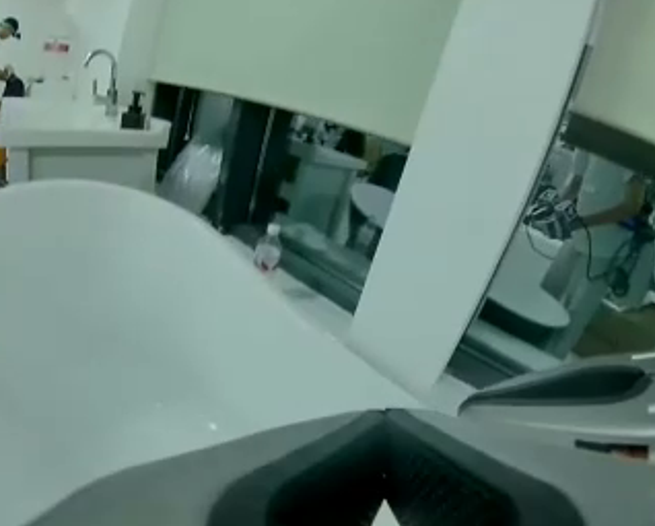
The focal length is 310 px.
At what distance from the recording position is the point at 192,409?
825 mm

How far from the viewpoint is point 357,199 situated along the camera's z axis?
1201mm

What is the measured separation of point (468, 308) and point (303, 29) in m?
0.853

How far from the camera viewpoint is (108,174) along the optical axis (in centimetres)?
89.8

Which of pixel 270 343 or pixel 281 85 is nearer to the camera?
pixel 270 343

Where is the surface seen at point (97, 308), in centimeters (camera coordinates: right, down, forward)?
(-60.1, 11.3, 73.9)

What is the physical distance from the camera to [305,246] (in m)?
1.230

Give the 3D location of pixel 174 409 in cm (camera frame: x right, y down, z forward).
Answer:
(-44.8, 41.0, 81.9)

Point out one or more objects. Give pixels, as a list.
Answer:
- bathtub [95,341]

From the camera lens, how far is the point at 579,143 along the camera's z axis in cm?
51.6

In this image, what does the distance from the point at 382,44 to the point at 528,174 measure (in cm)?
49.4

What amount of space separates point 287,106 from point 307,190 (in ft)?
1.696

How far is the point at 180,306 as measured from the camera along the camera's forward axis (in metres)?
0.814

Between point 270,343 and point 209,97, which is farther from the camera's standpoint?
point 209,97

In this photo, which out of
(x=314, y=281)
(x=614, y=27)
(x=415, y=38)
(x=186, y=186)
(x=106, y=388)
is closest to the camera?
(x=614, y=27)

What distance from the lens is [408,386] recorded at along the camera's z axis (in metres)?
0.586

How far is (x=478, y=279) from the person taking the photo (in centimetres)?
46.6

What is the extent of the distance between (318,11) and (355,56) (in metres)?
0.211
